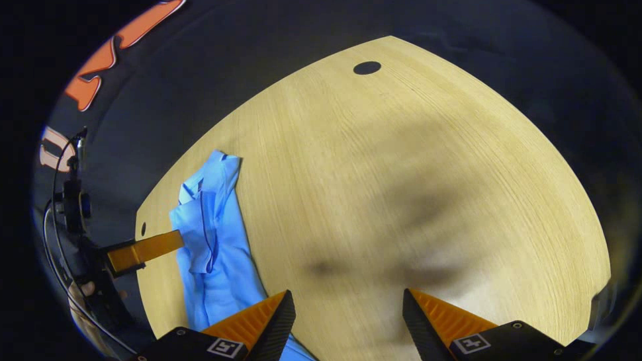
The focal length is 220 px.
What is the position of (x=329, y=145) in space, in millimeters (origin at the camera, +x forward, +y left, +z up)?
(296, -12, 56)

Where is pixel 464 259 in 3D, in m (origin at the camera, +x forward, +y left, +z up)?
(0.154, -0.137, -0.083)

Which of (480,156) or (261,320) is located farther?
(480,156)

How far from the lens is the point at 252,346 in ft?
0.213

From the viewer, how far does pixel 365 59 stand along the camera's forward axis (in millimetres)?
380

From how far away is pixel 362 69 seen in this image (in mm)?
360

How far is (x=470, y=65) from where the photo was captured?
37.5 centimetres

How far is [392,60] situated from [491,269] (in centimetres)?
42.5

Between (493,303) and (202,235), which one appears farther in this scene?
(202,235)

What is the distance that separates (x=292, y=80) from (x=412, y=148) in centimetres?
35.8

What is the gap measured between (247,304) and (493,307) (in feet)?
0.969

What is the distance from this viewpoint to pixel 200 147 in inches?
20.50

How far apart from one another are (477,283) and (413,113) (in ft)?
0.822

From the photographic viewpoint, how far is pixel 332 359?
15.5 cm

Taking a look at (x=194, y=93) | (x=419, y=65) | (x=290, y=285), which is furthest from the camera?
(x=194, y=93)

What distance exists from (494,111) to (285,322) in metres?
0.357

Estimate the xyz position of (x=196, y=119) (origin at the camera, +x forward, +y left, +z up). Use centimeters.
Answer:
(48.0, 33.9, 19.7)

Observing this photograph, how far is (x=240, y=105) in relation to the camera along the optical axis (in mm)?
514

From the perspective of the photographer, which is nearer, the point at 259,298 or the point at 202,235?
the point at 259,298

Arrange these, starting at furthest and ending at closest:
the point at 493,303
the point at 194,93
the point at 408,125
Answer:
the point at 194,93 > the point at 408,125 > the point at 493,303

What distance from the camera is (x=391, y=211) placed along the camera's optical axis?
0.698ft

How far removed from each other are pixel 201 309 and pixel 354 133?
16.02 inches

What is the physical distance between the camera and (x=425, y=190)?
20.6 centimetres
